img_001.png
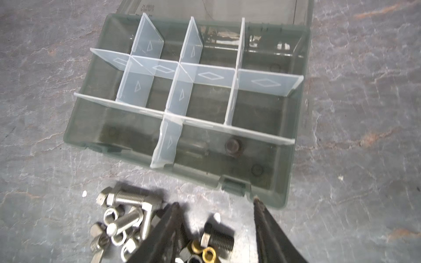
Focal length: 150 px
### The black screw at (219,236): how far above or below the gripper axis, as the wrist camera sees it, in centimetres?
It's 11.2 centimetres down.

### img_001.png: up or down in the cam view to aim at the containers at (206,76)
Camera frame says up.

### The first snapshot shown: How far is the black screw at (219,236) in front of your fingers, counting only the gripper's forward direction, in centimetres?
I'd say 4.6 centimetres.

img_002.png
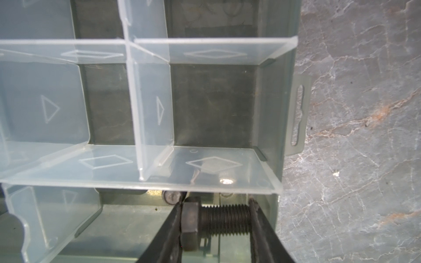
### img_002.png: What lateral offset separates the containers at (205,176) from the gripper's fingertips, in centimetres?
0.5 centimetres to the left.

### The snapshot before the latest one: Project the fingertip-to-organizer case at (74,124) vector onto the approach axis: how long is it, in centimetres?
The organizer case at (74,124) is 13.5 centimetres ahead.

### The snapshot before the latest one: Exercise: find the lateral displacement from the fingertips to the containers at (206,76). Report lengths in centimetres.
Maybe 1.1 centimetres to the left.

